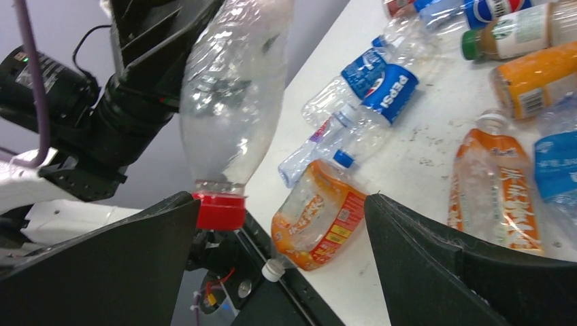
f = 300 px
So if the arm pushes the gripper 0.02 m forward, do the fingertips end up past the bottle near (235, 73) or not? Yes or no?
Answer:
no
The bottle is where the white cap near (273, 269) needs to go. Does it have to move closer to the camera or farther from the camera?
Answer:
closer
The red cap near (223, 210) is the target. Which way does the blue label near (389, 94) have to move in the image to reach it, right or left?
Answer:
left
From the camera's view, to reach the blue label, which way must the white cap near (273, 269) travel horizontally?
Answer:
right
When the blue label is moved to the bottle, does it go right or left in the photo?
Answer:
left
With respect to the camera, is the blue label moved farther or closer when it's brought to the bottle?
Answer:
closer
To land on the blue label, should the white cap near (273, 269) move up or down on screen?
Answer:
up
